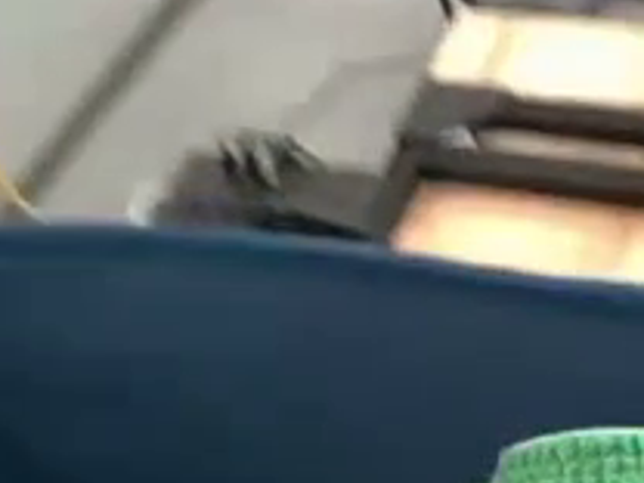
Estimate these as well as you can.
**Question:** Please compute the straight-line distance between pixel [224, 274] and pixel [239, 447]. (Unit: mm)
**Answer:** 59

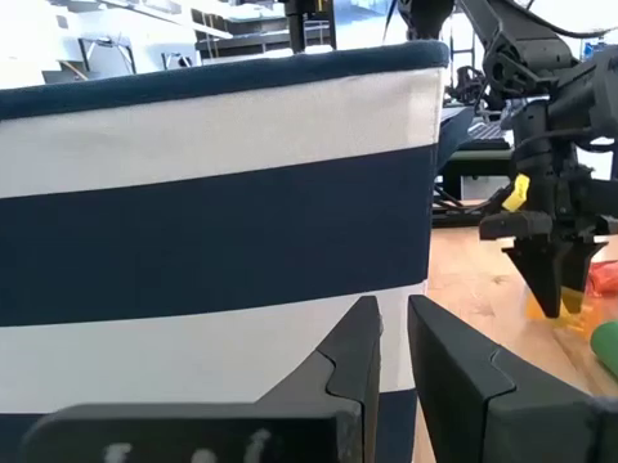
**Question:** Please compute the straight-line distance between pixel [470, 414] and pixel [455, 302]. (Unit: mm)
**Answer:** 443

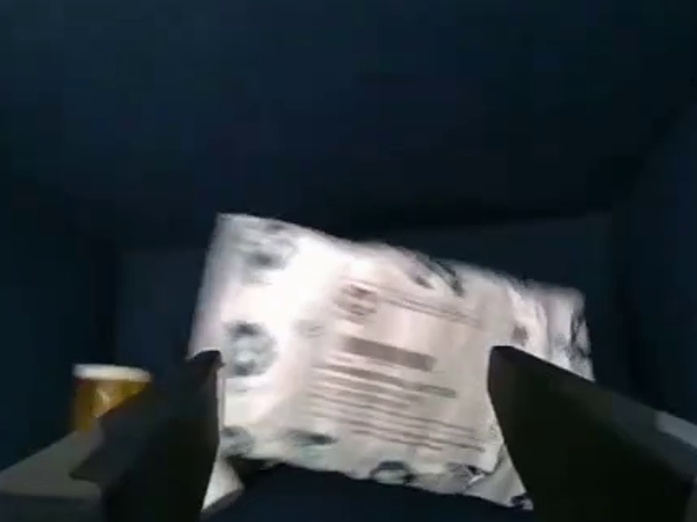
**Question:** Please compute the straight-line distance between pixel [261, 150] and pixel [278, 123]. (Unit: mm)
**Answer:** 23

